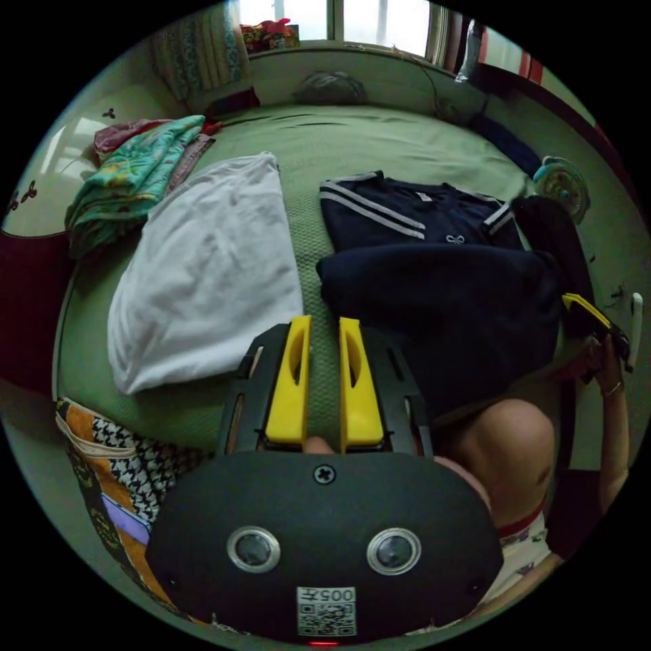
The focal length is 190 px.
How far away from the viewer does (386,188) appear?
1.094 ft

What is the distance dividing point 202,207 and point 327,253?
0.241 metres

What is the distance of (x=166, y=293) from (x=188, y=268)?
0.049m

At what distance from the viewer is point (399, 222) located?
0.305 metres

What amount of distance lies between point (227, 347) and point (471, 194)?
64.9 centimetres

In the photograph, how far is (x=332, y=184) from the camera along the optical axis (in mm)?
298

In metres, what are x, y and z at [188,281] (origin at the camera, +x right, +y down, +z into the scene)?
(-0.201, -0.073, 0.226)

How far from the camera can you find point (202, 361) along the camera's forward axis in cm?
21.6

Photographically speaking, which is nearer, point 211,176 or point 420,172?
point 211,176

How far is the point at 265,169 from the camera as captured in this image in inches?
10.77

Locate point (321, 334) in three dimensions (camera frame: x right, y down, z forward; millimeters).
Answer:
(-10, 4, 274)

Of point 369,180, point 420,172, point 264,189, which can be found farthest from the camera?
point 420,172

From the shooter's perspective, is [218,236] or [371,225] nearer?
[218,236]

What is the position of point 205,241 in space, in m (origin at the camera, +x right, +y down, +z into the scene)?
(-0.190, -0.139, 0.239)

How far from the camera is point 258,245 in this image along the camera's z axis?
9.82 inches

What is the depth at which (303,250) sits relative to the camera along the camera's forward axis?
29.5 centimetres

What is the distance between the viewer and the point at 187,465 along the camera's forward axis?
34.0 cm

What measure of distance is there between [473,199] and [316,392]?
0.596 metres

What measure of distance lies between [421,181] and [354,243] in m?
0.334

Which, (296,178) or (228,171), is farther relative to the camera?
(296,178)

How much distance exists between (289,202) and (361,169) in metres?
0.224

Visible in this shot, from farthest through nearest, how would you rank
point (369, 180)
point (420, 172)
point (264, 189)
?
1. point (420, 172)
2. point (369, 180)
3. point (264, 189)

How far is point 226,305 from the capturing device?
0.778 ft
